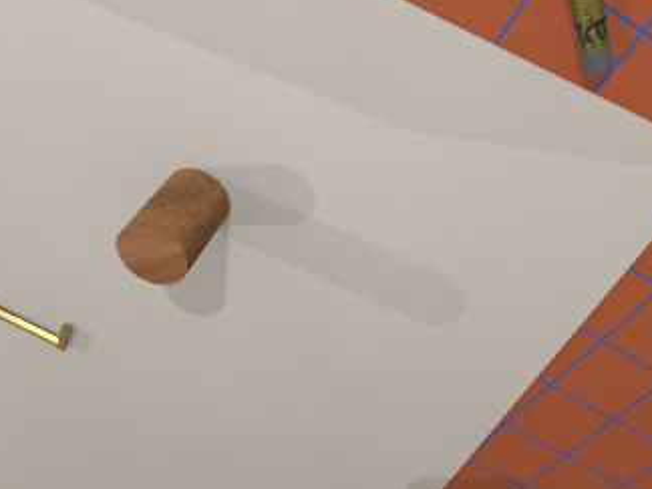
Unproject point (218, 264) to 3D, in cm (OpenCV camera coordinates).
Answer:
(-4.9, 1.0, 33.0)

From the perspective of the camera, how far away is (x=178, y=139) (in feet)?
0.97

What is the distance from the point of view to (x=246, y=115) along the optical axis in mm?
278

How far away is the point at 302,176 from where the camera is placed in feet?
0.94

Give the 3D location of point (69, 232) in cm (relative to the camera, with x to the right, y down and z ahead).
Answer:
(-12.0, -0.5, 34.5)

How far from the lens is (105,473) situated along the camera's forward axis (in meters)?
0.47

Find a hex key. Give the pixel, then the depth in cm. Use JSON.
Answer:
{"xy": [31, 327], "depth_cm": 39.1}

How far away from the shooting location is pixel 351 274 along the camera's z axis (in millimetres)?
311

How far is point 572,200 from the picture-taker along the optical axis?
0.26m

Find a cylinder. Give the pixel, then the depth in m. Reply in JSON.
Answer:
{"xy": [174, 226], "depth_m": 0.272}

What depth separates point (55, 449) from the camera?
0.47 m

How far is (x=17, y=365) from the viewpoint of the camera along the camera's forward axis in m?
0.42
